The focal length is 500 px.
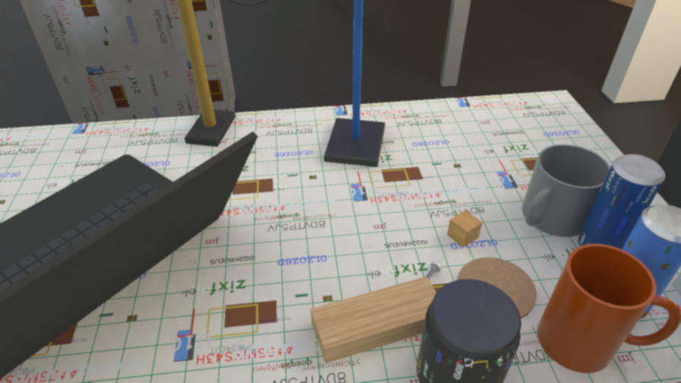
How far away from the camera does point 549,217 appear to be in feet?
2.118

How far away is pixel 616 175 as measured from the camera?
0.554 metres

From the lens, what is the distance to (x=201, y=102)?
0.794m

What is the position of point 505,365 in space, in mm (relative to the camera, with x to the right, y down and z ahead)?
(142, 150, 432)

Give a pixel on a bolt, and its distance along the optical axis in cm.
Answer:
(434,269), 60.5 cm

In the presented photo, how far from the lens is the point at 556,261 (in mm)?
625

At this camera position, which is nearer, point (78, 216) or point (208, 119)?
point (78, 216)

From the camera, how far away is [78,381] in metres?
0.510

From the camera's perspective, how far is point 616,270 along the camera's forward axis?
0.506 m

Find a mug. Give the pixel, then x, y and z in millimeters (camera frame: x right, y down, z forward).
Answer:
[593, 322], at (234, 121, 463)

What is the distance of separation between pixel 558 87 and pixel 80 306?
7.163 feet

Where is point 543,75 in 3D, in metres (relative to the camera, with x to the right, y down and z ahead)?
(0.933, -0.534, 2.310)

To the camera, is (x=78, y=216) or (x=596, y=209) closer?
(x=596, y=209)

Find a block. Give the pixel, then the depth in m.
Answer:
(372, 319), 0.531 m

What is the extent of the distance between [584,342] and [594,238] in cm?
17.0

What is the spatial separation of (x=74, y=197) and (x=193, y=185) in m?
0.312

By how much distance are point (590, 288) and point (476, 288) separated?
0.530ft

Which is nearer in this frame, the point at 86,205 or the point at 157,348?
the point at 157,348

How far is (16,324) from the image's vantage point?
1.404ft

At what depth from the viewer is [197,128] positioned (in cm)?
82.1

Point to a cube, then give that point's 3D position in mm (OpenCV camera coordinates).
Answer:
[464, 228], at (156, 46, 629)
